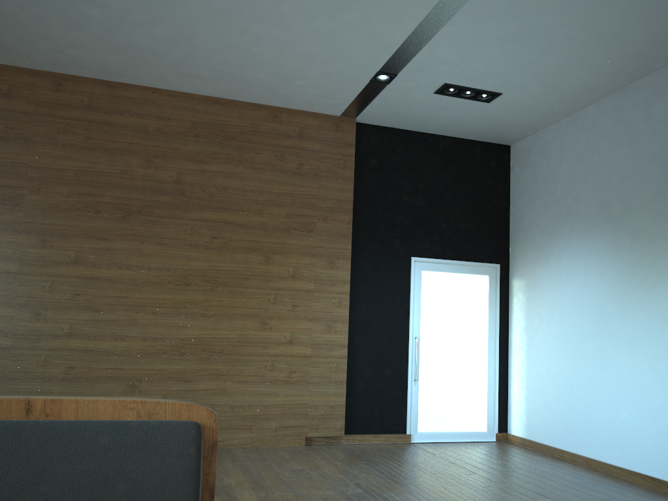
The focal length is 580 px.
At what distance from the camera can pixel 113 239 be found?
5828mm

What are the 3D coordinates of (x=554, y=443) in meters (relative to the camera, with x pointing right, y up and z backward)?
(2.38, -1.79, -6.24)

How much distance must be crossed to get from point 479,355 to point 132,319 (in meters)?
4.03

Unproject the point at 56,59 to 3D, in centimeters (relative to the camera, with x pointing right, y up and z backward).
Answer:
(-265, 208, -552)

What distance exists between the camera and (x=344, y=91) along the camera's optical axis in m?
5.98

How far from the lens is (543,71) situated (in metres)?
5.36

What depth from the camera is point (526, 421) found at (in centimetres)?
673

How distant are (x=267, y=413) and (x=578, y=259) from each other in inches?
144

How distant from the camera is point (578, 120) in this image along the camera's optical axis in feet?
20.4

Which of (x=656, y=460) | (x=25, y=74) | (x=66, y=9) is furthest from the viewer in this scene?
(x=25, y=74)

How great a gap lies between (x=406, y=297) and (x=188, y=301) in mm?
2503

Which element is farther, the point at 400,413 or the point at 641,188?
the point at 400,413

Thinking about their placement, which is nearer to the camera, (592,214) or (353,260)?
(592,214)

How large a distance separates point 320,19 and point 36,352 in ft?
13.2

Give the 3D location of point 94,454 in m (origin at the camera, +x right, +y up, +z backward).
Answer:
(-0.27, -0.20, -0.65)

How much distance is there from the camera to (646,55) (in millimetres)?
4997

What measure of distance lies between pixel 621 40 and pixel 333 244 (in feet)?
11.0

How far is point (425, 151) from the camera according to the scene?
7.05 m

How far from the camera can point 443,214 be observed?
7.05 metres

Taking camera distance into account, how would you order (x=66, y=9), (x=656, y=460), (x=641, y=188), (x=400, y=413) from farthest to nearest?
(x=400, y=413) → (x=641, y=188) → (x=656, y=460) → (x=66, y=9)

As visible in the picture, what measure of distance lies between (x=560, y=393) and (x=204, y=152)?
4.59 meters

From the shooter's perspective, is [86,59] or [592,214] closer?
[86,59]

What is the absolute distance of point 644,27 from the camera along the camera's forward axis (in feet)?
15.0
